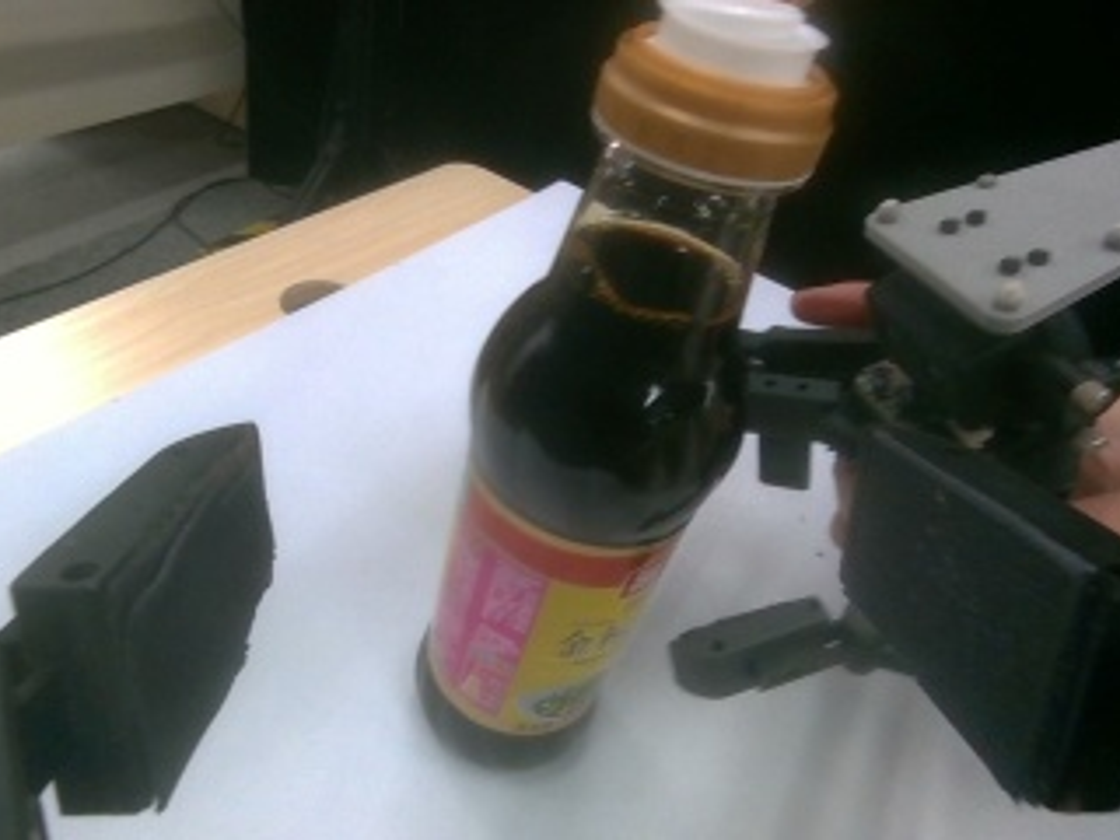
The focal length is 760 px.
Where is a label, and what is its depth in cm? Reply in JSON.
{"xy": [540, 600], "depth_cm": 19.1}
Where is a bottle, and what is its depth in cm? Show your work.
Location: (610, 425)
Edge pixels: (487, 341), (739, 413)
Span in pixels = √((739 − 487)² + (413 − 341)²) = 262 px
Real span ≈ 5.8 cm
Distance from the camera = focal length × real span / span in pixels = 760 × 5.8 / 262 = 16.8 cm
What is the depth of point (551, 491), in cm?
16.8
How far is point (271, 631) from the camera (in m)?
0.29
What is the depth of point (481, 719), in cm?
23.7
